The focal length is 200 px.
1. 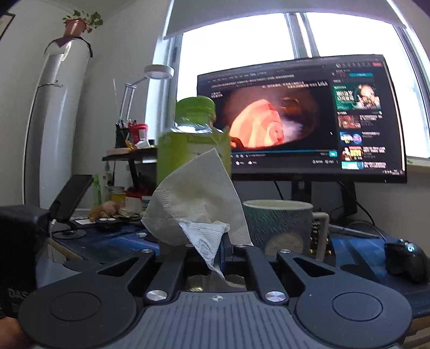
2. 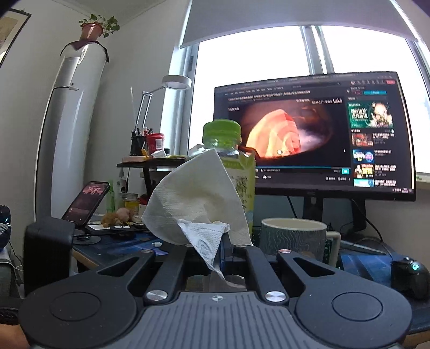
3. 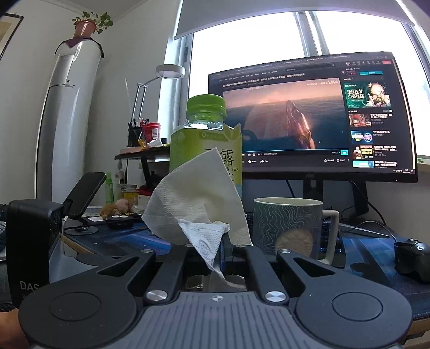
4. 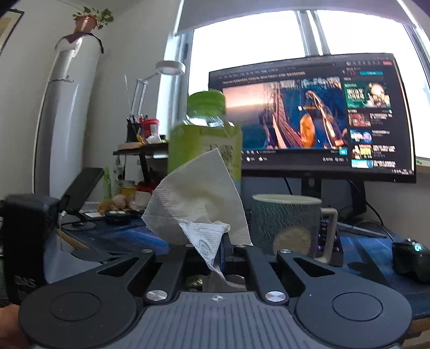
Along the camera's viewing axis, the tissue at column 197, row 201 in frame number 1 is 118 millimetres out.
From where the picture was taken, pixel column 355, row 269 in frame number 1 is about 212 millimetres away.
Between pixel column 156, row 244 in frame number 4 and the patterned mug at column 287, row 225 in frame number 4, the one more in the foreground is the patterned mug at column 287, row 225 in frame number 4.
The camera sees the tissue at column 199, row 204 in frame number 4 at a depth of 127 millimetres.
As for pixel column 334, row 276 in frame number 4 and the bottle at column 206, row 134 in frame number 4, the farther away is the bottle at column 206, row 134 in frame number 4.
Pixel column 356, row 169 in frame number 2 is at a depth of 399 millimetres.
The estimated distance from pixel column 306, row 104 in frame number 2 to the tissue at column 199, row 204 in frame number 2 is 492 millimetres.
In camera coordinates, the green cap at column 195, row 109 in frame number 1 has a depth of 165 millimetres.
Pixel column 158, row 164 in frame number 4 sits 820 millimetres from the camera.
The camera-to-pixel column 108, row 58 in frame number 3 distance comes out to 1019 millimetres.
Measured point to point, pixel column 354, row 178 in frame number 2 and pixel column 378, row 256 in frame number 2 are 198 millimetres apart.
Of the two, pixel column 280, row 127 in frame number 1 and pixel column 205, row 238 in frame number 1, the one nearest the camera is pixel column 205, row 238 in frame number 1.
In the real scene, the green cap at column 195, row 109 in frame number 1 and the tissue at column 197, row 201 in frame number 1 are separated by 91 millimetres, point to point.
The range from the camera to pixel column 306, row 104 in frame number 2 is 466 millimetres.
